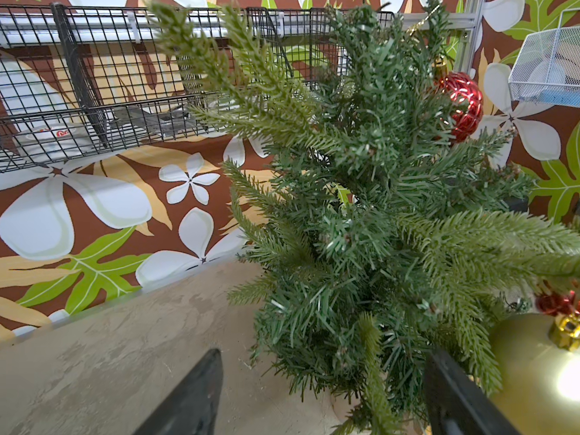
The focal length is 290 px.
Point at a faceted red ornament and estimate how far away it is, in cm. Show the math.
Location: (462, 88)
Edges: (455, 72), (473, 132)
Apparent size = √((473 - 455)² + (132 - 72)²) = 63 px
True size ≈ 4.3 cm
Distance = focal length · true size / apparent size = 290 · 4.3 / 63 = 19.8 cm
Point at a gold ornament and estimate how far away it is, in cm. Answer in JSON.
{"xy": [560, 399], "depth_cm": 12.5}
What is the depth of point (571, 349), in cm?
12.9
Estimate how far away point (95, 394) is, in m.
0.376
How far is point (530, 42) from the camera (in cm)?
57.4
